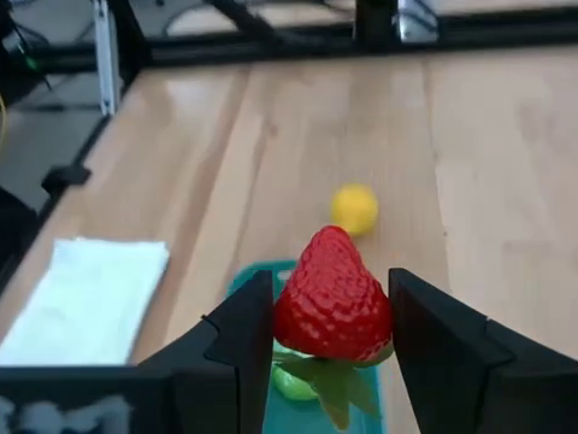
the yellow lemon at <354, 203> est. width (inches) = 1.6
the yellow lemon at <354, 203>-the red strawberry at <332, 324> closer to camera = red strawberry
